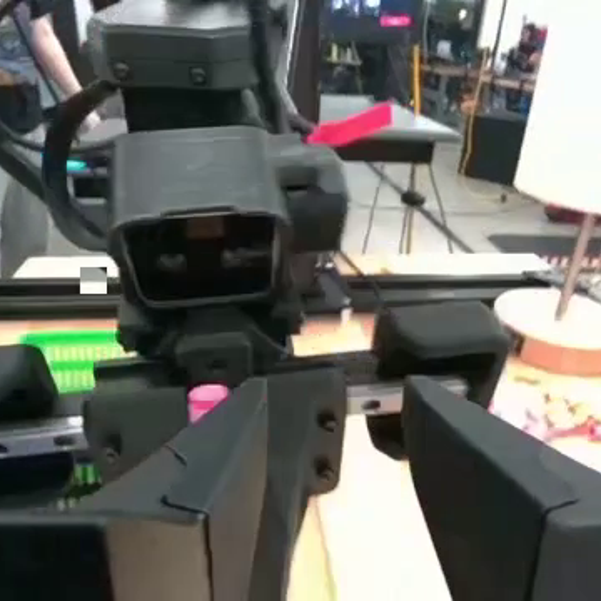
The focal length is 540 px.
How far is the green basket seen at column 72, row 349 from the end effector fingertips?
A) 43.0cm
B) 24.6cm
A) 43.0cm
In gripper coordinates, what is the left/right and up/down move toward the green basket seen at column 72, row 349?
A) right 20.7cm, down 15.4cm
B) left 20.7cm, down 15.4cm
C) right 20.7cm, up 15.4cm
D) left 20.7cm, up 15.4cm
B) left 20.7cm, down 15.4cm
